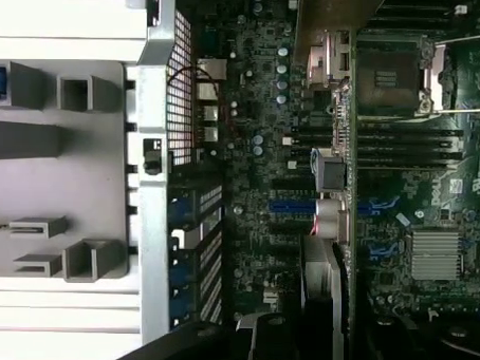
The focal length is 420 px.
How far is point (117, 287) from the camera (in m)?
0.406
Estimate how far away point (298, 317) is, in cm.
12.1
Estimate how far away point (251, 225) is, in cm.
38.2
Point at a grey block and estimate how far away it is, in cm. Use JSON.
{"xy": [89, 260], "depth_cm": 38.5}
